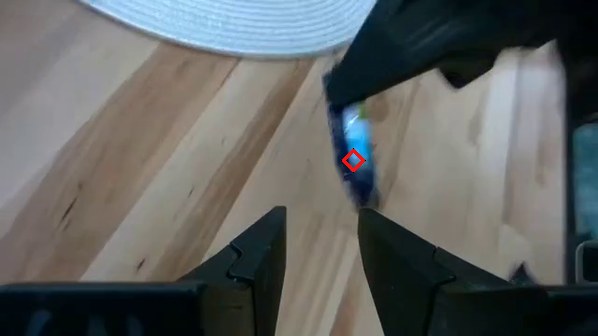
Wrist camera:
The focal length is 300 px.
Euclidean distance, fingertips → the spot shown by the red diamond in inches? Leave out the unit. 1.4
